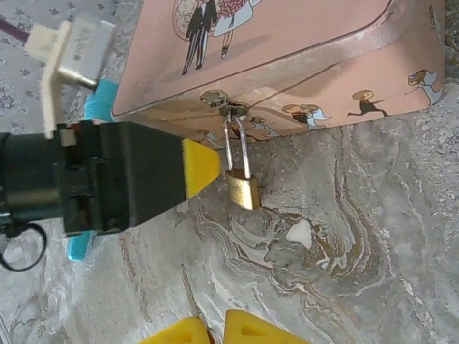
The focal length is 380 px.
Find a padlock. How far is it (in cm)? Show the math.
Location: (243, 188)
Edge pixels: (229, 115), (247, 208)
Size in pixels = sqrt((247 - 229)^2 + (208 - 115)^2) = 95 px
Physical size: about 7.2 cm
Depth = focal length * physical size / size in pixels = 380 * 7.2 / 95 = 28.8 cm
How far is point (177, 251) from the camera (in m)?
0.345
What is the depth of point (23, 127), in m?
0.660
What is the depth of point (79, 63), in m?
0.224
